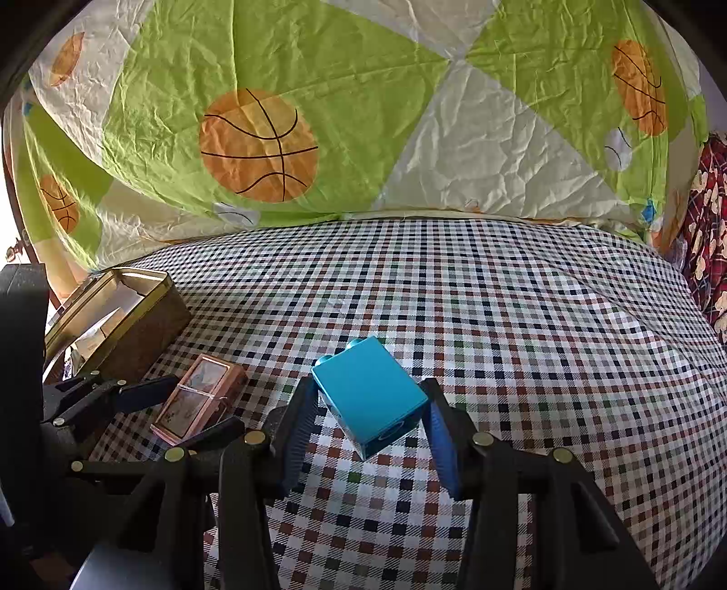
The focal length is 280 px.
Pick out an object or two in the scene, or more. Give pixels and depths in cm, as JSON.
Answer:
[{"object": "green basketball-print quilt", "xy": [363, 113], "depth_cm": 24.6}, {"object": "blue toy block", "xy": [370, 392], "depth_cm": 10.2}]

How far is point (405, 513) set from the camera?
0.108 m

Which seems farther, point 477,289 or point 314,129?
point 314,129

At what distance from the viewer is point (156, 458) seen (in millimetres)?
129

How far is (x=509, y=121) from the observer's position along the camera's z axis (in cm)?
23.3

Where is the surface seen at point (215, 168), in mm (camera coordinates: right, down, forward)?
(-193, -184, 284)

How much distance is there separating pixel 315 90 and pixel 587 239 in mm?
378

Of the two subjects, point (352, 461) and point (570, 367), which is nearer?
point (352, 461)

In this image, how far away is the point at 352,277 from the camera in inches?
10.32

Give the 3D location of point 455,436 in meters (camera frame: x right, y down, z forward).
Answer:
(0.027, 0.038, 0.077)

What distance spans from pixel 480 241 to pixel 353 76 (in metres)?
0.234

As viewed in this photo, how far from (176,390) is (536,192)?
0.424m

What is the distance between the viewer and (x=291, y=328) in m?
0.218

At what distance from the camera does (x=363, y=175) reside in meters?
0.297

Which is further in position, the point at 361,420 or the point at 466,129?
the point at 466,129

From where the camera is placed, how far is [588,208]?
0.917 ft

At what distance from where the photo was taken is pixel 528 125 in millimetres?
230

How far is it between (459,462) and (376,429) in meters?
0.034
